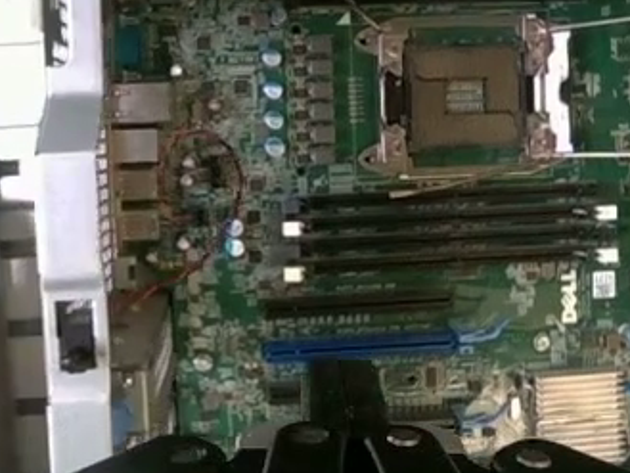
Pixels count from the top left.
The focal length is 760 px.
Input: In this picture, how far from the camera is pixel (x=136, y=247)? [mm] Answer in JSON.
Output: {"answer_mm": 344}
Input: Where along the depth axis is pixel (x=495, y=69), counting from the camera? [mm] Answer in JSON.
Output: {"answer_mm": 361}
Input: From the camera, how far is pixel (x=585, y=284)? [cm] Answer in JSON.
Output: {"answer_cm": 38.6}
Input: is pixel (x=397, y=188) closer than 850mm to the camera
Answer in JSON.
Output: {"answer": true}
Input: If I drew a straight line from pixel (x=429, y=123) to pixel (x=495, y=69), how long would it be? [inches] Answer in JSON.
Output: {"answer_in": 1.6}
